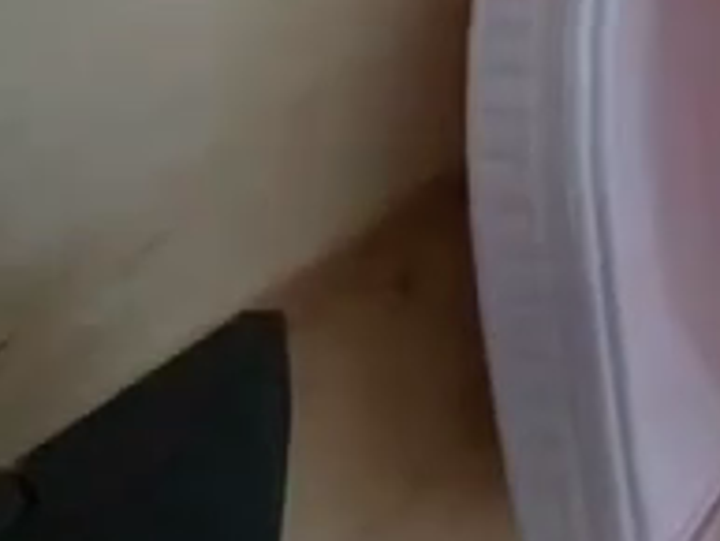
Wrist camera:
Question: Give me the depth of the spot at (46, 80). Report lengths in millimetres. A rough figure will do. Answer in a sentence.
Answer: It's 121 mm away.

Question: Give me the depth of the spot at (274, 382). Report lengths in millimetres. A rough figure will do. Answer in a sentence.
Answer: It's 99 mm away.

Question: Give me the depth of the spot at (9, 535). Report lengths in millimetres. A rough figure will do. Answer in a sentence.
Answer: It's 68 mm away.

Question: Give me the depth of the spot at (248, 393). Report lengths in millimetres. A rough figure will do. Answer in a sentence.
Answer: It's 91 mm away.

